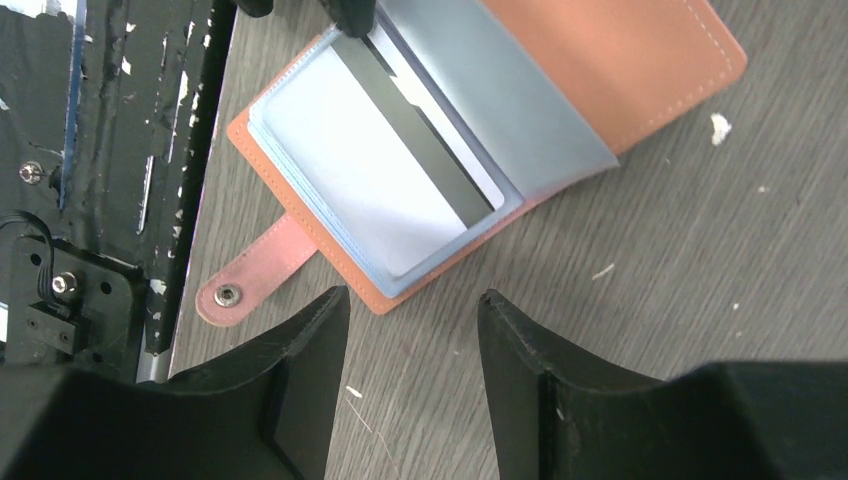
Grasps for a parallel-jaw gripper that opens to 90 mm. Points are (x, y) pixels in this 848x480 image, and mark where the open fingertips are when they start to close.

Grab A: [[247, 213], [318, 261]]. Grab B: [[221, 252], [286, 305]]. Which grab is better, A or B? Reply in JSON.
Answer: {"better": "B", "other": "misses"}

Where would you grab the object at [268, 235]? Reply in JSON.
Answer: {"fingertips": [[213, 241], [288, 321]]}

